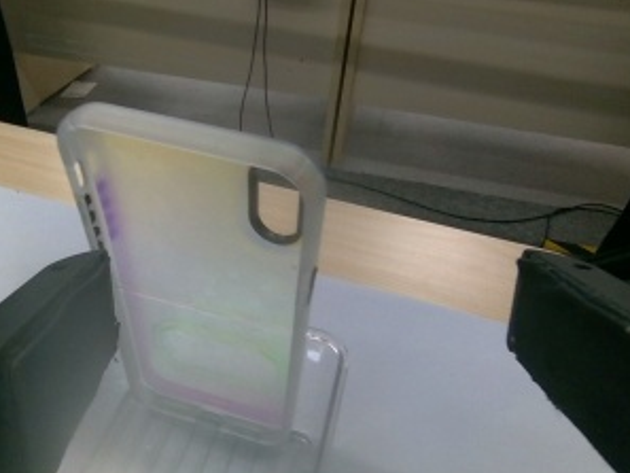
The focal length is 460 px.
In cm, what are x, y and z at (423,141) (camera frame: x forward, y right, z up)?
(173.0, 38.9, 34.8)

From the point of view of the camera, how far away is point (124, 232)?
141 mm

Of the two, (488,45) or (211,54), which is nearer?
(488,45)

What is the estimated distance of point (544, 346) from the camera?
92mm

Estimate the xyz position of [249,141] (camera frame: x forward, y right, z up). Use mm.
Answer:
(108, -16, 23)

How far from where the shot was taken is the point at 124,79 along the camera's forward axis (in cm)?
187.0

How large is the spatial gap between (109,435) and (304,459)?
0.086 meters

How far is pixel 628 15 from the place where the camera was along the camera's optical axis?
1131 mm

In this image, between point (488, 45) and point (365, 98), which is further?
point (365, 98)

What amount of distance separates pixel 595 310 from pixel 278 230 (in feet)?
0.895

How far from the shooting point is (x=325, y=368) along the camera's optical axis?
0.234 meters

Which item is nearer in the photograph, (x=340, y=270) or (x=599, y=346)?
(x=599, y=346)

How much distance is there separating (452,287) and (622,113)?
4.114ft

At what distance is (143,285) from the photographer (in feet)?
0.520

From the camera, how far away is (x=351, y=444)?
20.7cm

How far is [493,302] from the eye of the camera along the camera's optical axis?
314mm

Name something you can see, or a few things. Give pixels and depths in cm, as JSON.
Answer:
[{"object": "phone case", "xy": [202, 295], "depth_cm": 15.6}]
